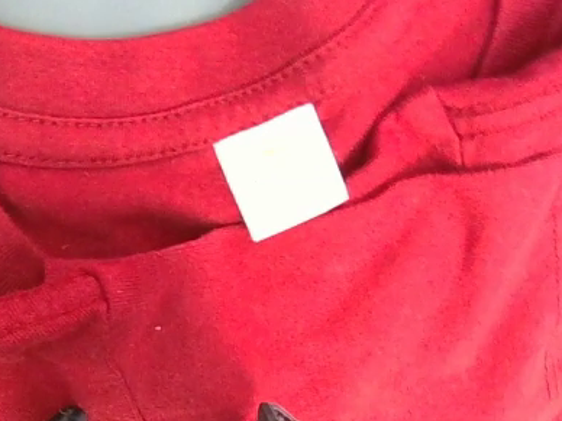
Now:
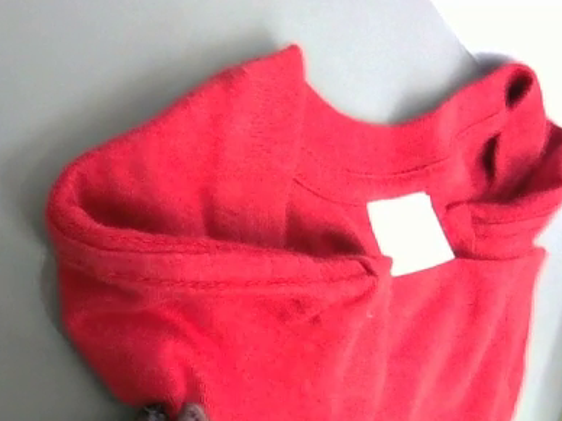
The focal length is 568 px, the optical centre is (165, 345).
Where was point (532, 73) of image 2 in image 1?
out of view
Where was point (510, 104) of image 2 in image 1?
out of view
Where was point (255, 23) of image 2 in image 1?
out of view
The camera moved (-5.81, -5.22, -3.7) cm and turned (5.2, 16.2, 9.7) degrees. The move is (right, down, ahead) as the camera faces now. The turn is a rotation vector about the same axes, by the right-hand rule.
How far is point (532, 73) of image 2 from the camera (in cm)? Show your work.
Same point in image 1: out of view, so can't triangulate
Depth by eye: about 22.1 cm
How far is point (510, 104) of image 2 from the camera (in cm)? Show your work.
Same point in image 1: out of view, so can't triangulate
Depth by eye: about 22.7 cm
